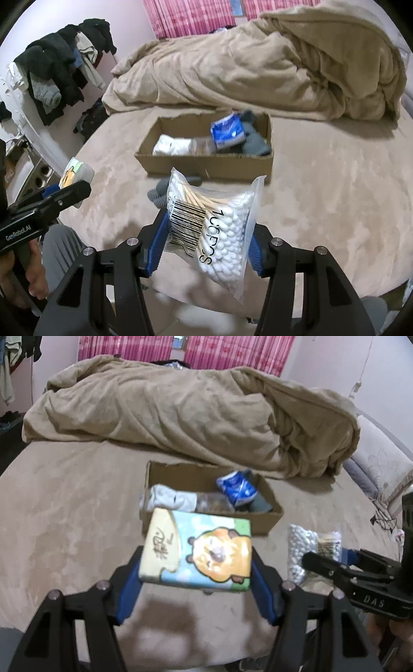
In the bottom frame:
### Need depth of the tissue pack @ x=197, y=552 from the camera. No need to be exact.
96 millimetres.

### What's the depth of the surface at x=94, y=377 in this frame? No need to be exact.
386 millimetres.

### Identify whichever of the bed @ x=48, y=526 and the surface at x=263, y=597 lies farther from the camera.
The bed @ x=48, y=526.

### depth of the tan blanket @ x=196, y=412
No need to be exact.
431 millimetres.

